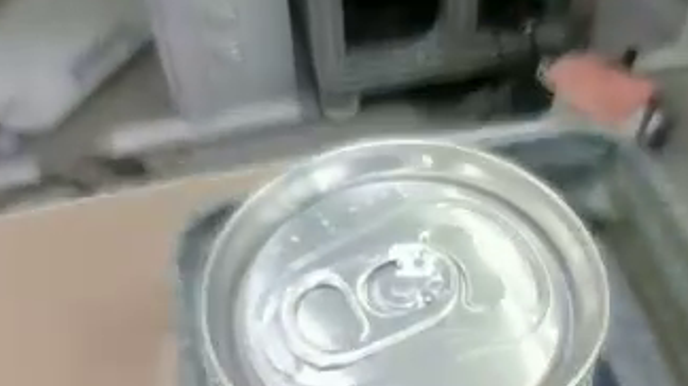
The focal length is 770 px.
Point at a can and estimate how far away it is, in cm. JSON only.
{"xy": [404, 304], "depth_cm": 10.4}
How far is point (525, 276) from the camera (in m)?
0.105
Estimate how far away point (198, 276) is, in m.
0.311
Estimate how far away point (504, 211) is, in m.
0.112
